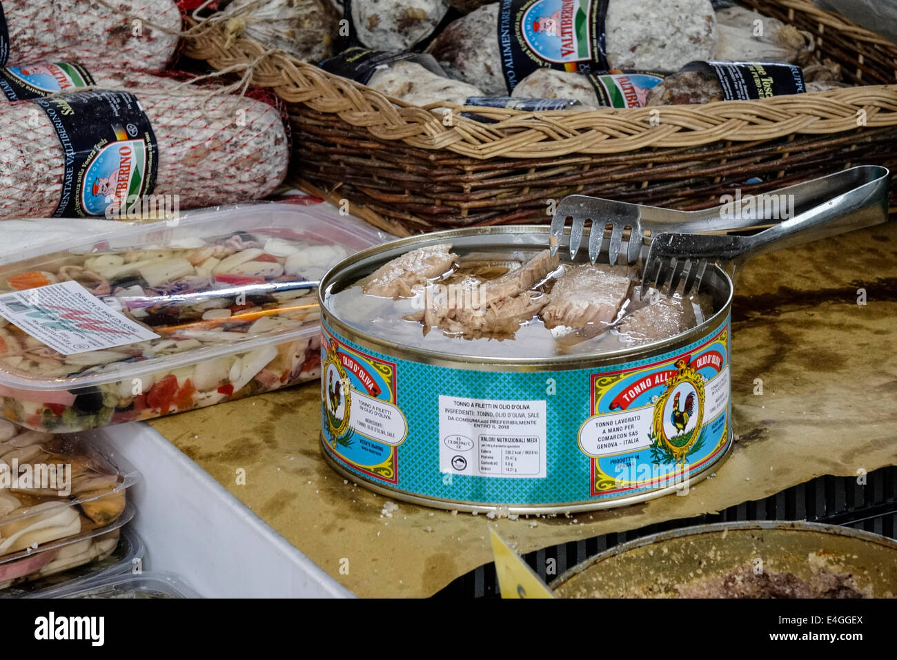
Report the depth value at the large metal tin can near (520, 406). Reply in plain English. The depth is 704 mm.
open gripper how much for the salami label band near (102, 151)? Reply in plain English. Somewhere near 65 mm.
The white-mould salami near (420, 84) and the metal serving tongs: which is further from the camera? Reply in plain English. The white-mould salami is further.
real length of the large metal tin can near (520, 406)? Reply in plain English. Roughly 202 mm at its longest.
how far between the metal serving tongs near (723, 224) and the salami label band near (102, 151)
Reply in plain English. Around 431 mm.
